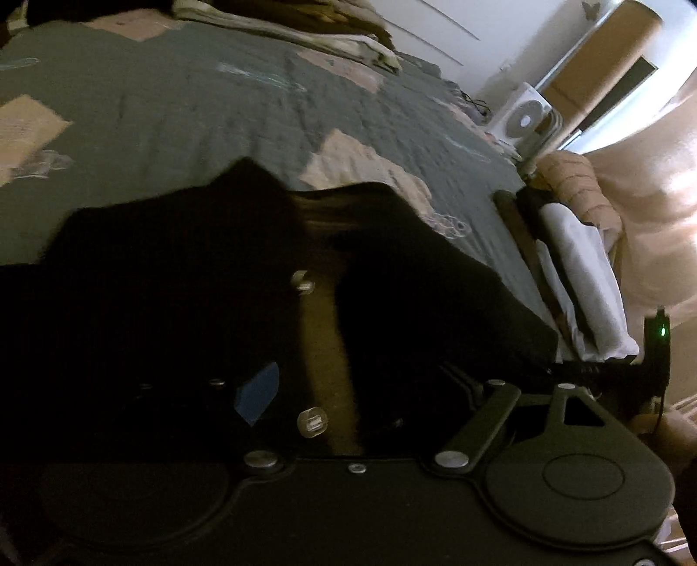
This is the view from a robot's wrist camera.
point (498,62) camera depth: 1247 millimeters
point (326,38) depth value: 694 millimeters
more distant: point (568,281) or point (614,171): point (614,171)
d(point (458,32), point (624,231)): 1152 millimeters
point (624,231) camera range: 1031 millimeters
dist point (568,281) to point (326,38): 844 millimeters
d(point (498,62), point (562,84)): 379 millimeters
